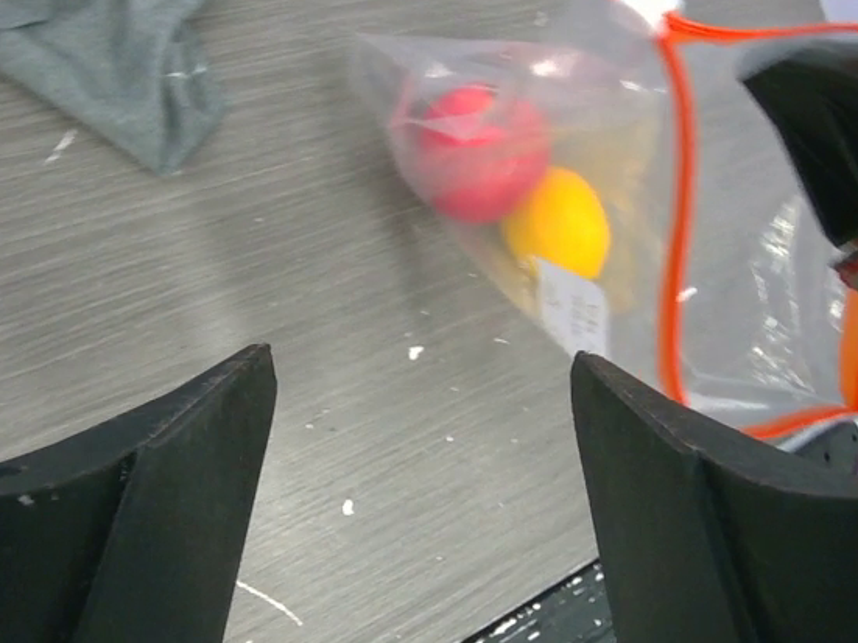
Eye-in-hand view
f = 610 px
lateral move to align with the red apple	Right 3.0 centimetres
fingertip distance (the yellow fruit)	22.5 centimetres
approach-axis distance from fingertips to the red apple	19.1 centimetres
